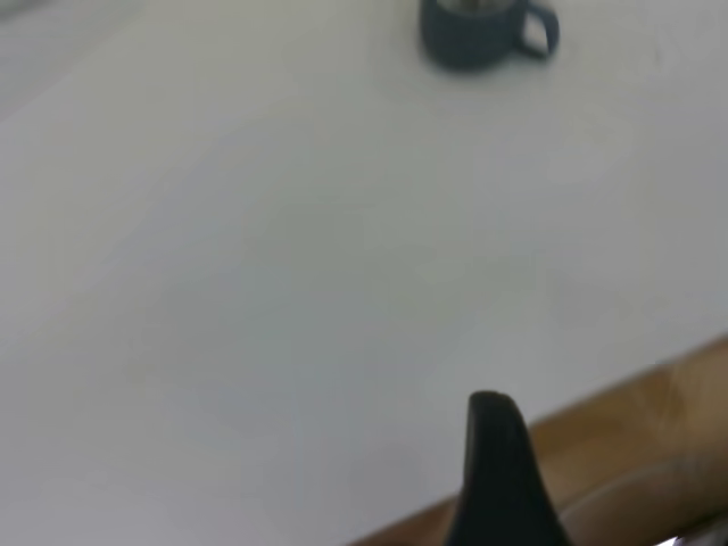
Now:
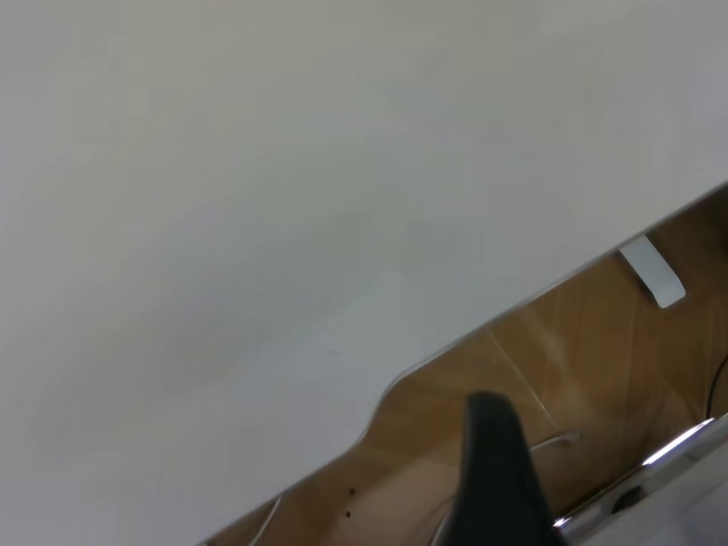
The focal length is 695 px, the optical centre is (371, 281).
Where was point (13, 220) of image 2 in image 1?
[220, 256]
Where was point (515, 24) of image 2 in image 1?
[676, 96]
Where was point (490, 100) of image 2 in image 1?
[646, 170]
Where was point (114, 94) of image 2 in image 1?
[305, 151]
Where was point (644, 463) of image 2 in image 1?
out of view
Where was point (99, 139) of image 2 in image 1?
[292, 190]
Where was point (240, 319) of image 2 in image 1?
[401, 358]
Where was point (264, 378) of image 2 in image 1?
[419, 413]
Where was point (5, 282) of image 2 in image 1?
[212, 309]
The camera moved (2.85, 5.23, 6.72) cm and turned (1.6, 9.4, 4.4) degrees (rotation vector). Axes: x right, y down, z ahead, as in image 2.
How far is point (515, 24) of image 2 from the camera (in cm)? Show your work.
Match in image 1: (676, 96)
Lens distortion: small
Without the rotation = (676, 96) rotated by (-1.6, -9.4, -4.4) degrees = (533, 109)
Shift in y = 109 - 24 = 85 px
Pixels from centre = 109 - 281 = -172 px
Depth = (focal length * move down - pixels from centre * move ahead) / shift = (695 * 5.23 - (-172) * 6.72) / 85 = (3634.85 - (-1155.84)) / 85 = 4790.69 / 85 = 56.4 cm
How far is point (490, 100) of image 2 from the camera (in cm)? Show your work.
Match in image 1: (646, 170)
Lens distortion: small
Without the rotation = (646, 170) rotated by (-1.6, -9.4, -4.4) degrees = (512, 179)
Shift in y = 179 - 100 = 79 px
Pixels from centre = 179 - 281 = -102 px
Depth = (focal length * move down - pixels from centre * move ahead) / shift = (695 * 5.23 - (-102) * 6.72) / 79 = (3634.85 - (-685.44)) / 79 = 4320.29 / 79 = 54.7 cm
